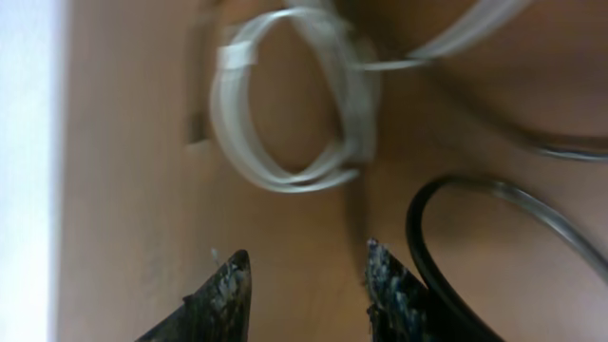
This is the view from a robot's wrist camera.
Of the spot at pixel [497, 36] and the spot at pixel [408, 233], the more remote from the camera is the spot at pixel [408, 233].
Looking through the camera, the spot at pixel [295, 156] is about 0.174 m away.
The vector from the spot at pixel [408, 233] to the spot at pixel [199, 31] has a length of 0.191 m.
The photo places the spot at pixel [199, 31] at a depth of 0.216 m.
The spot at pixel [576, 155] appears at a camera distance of 0.100 m.
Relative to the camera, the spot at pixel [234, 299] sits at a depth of 0.071 m.
